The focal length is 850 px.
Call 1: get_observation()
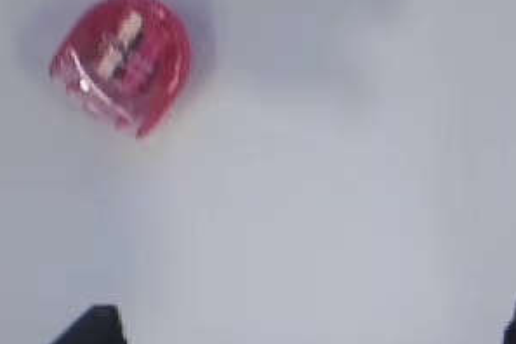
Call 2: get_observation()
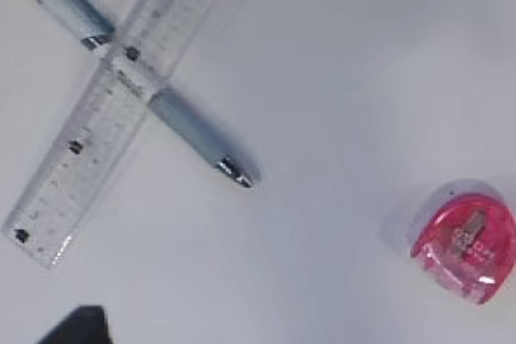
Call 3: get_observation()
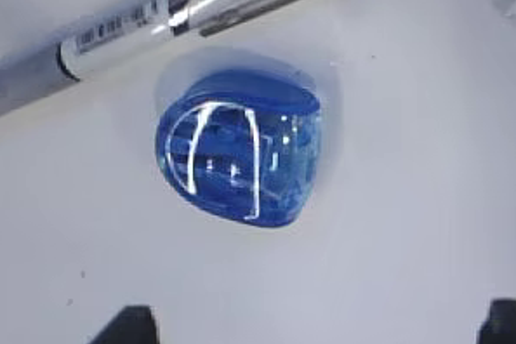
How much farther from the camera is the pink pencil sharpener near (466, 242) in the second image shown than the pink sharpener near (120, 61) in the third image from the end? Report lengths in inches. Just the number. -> 2.9
